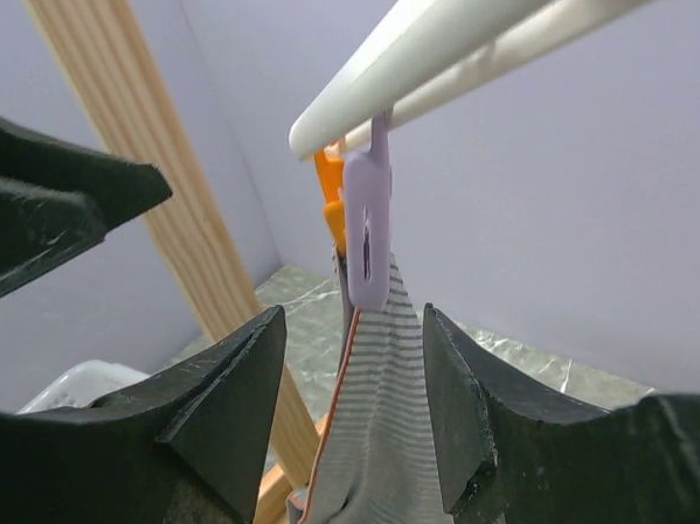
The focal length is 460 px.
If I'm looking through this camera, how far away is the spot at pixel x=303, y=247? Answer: approximately 83.9 centimetres
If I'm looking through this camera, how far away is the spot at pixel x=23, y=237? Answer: approximately 13.3 centimetres
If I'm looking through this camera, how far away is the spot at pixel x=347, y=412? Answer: approximately 26.8 centimetres
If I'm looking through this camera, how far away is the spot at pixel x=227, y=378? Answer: approximately 9.2 centimetres
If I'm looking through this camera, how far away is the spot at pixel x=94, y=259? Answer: approximately 64.5 centimetres
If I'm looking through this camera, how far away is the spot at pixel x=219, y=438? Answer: approximately 8.7 centimetres
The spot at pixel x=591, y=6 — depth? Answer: approximately 6.8 centimetres
